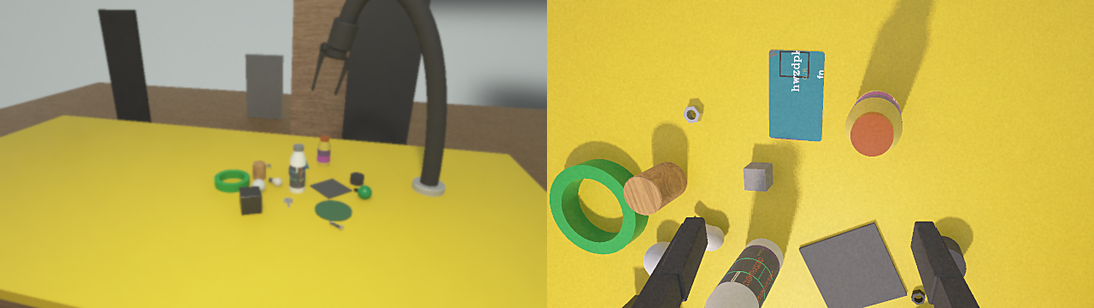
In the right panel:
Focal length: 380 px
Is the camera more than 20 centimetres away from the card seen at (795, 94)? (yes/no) Yes
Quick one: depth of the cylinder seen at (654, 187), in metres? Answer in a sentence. In camera coordinates, the cylinder seen at (654, 187) has a depth of 0.363 metres.
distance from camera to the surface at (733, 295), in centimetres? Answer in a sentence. The surface at (733, 295) appears at a camera distance of 32.0 centimetres.
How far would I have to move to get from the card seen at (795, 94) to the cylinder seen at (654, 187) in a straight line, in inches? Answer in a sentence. The segment joining the card seen at (795, 94) and the cylinder seen at (654, 187) has a length of 6.4 inches.
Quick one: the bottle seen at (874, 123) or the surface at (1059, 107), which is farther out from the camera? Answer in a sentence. Checking the surface at (1059, 107) against the bottle seen at (874, 123), the farther from the camera turns out to be the surface at (1059, 107).
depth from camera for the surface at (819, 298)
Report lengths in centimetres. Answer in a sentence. From the viewpoint of this photo, the surface at (819, 298) is 42.1 centimetres away.
